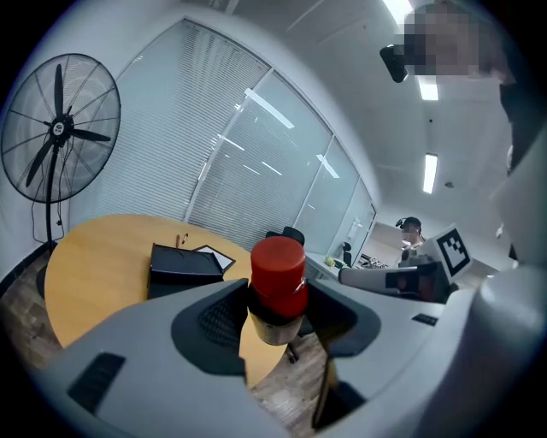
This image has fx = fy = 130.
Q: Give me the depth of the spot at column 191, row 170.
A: Approximately 82.8 cm.
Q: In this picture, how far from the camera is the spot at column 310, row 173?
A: Its depth is about 146.5 cm.
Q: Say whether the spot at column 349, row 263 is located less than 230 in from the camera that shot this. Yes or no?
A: yes
